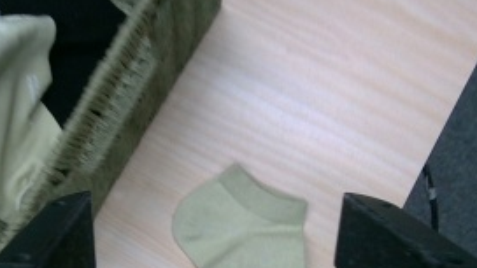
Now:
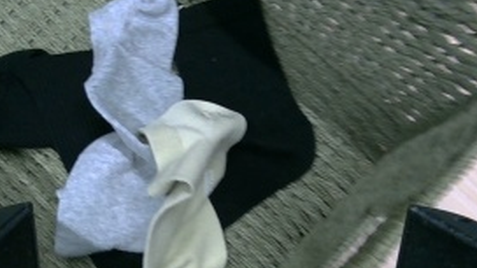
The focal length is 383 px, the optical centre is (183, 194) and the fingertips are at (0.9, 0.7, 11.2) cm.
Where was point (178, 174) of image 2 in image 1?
out of view
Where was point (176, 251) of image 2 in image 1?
[21, 159]
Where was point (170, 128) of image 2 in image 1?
out of view
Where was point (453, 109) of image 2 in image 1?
out of view
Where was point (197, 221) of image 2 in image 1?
[37, 128]
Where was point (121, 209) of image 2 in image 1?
out of view
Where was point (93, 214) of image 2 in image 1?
out of view
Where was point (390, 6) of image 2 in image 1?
out of view
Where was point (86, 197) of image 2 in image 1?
out of view
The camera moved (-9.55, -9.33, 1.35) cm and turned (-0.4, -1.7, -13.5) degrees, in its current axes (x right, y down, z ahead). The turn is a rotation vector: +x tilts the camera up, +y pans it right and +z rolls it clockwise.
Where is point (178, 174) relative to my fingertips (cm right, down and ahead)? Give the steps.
In image 1: out of view, so can't triangulate
Depth ≈ 20.5 cm
Right of the camera = (x - centre x) · depth / focal length = (178 - 183) · 20.5 / 383 = -0.3 cm
Down from the camera = (y - centre y) · depth / focal length = (174 - 194) · 20.5 / 383 = -1.1 cm
Offset = (right, down, depth) - fingertips = (-0.3, -1.1, 20.5) - (0.9, 0.7, 11.2) = (-1.2, -1.8, 9.3) cm
Would closing now pinch that exact spot? no
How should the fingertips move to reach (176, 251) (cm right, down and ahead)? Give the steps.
In image 1: (21, 159)
Lens distortion: small
Without the rotation = (21, 159) rotated by (0.4, 1.7, 13.5) degrees = (47, 122)
Parallax in x = 47 - 176 = -129 px
Pixels from centre = 47 - 183 = -136 px
Depth = (focal length · move right - pixels from centre · move ahead) / parallax = (383 · (-9.55) - (-136) · 1.35) / (-129) = (-3657.65 - (-183.6)) / (-129) = -3474.05 / (-129) = 26.9 cm
Right of the camera = (x - centre x) · depth / focal length = (176 - 183) · 26.9 / 383 = -0.5 cm
Down from the camera = (y - centre y) · depth / focal length = (251 - 194) · 26.9 / 383 = 4.0 cm
Offset = (right, down, depth) - fingertips = (-0.5, 4.0, 26.9) - (0.9, 0.7, 11.2) = (-1.4, 3.3, 15.7) cm
Would closing now pinch that exact spot? no
